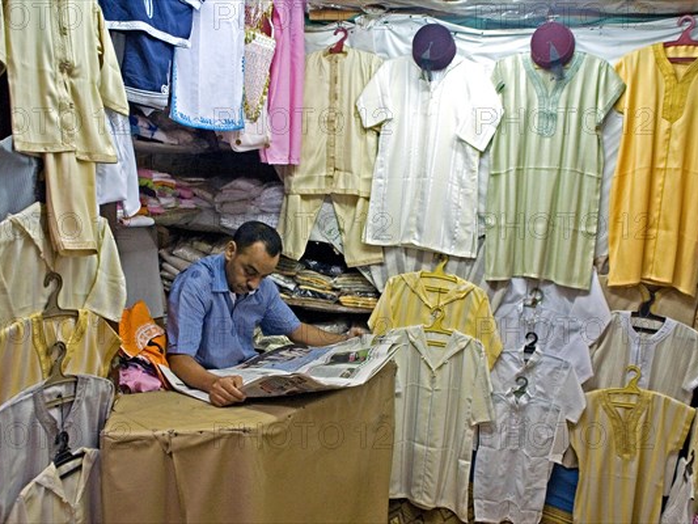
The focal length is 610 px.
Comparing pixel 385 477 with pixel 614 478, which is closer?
pixel 385 477

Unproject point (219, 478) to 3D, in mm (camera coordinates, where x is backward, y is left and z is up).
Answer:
(-1465, 313, -523)

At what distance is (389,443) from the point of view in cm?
205

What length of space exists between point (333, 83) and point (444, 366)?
138 cm

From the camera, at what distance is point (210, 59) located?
2.23 m

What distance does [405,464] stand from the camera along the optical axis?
283 cm

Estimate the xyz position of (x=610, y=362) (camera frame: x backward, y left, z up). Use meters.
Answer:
(-2.66, -1.14, -0.44)

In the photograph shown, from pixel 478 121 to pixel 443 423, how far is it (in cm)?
136

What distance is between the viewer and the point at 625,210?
2541 millimetres

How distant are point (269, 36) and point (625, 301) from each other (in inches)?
74.6

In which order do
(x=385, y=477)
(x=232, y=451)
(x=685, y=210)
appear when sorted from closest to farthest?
(x=232, y=451), (x=385, y=477), (x=685, y=210)

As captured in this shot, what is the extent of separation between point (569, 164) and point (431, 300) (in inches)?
32.5

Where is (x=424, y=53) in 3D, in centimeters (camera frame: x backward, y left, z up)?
(-265, -33, 91)

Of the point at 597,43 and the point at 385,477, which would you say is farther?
the point at 597,43

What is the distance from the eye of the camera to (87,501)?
1601mm

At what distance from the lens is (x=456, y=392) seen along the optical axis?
2.75 metres

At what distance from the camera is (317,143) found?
109 inches

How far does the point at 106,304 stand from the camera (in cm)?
180

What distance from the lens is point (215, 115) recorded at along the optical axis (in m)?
2.28

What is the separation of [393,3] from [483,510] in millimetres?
2364

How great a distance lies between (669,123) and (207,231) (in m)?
2.12

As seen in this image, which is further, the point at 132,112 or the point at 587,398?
the point at 587,398

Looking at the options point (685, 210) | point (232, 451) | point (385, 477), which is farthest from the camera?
point (685, 210)
